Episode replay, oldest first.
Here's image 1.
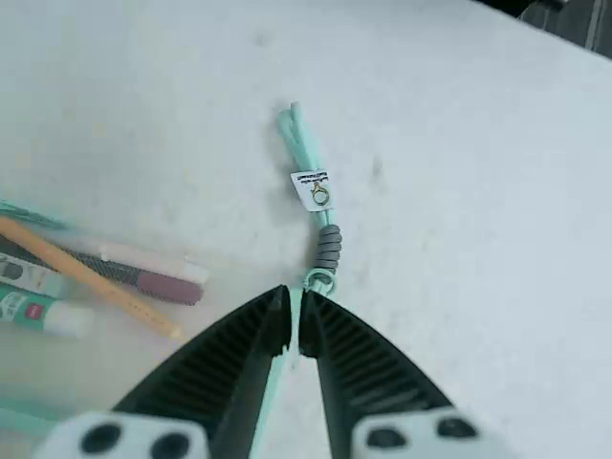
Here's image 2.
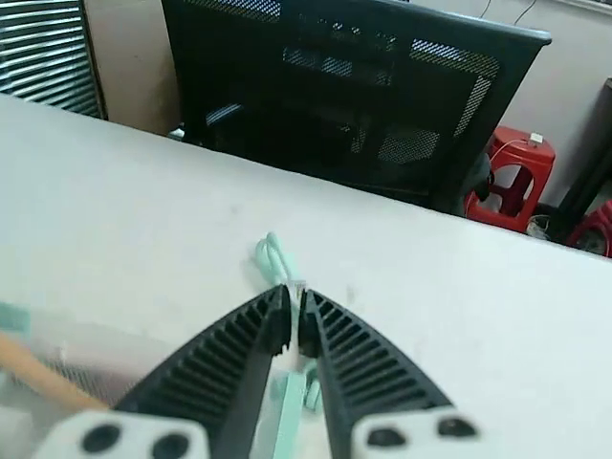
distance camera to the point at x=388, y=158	57 cm
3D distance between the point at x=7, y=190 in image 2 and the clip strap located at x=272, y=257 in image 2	21 cm
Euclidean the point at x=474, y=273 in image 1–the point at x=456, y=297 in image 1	2 cm
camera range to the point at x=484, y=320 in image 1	31 cm
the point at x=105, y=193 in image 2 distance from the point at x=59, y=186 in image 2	4 cm
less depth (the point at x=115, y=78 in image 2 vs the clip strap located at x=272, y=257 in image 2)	the clip strap located at x=272, y=257 in image 2
